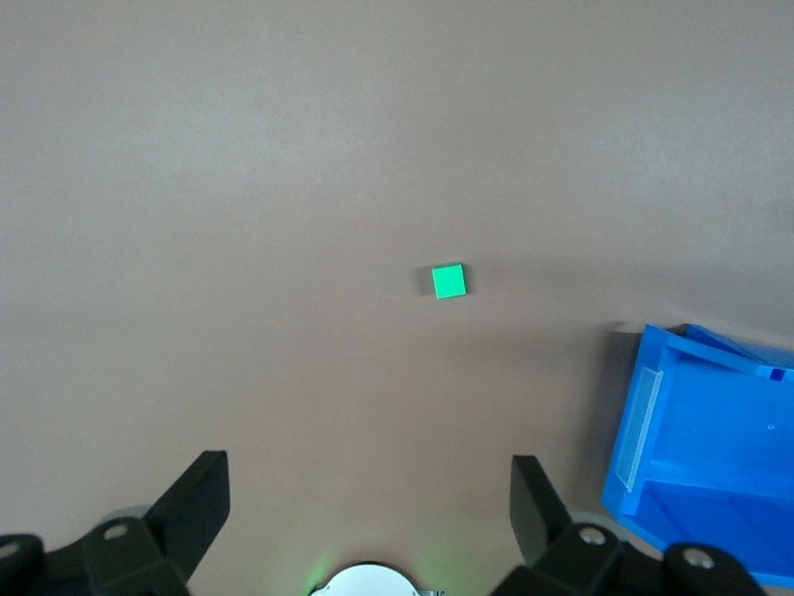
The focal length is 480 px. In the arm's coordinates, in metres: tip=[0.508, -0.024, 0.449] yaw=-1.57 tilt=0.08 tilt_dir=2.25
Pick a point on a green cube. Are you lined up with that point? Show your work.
Green cube: pixel (448, 276)
Spot straight below the gripper: (415, 302)
Offset right in the picture ≈ 0.040 m
Offset up in the picture ≈ 0.035 m
Picture right, in the arm's axes = (cos(yaw), sin(yaw)) = (cos(-1.57), sin(-1.57)) = (0.001, -1.000)
Picture up, in the arm's axes = (-sin(yaw), cos(yaw)) = (1.000, 0.001)
Move = offset right · picture right + offset up · picture up = 0.040 · (0.001, -1.000) + 0.035 · (1.000, 0.001) = (0.035, -0.040) m
Target = tip + move = (0.508, -0.024) + (0.035, -0.040) = (0.543, -0.064) m
Distance to move = √(0.035² + (-0.040)²) = 0.053 m
Lined up (within 0.02 m)? 0.053 ≥ 0.02, so no
